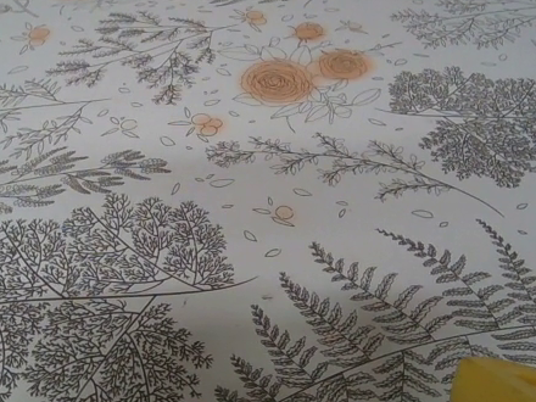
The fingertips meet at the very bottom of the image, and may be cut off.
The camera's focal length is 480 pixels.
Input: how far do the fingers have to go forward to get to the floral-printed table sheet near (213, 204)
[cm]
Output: Around 12 cm forward.
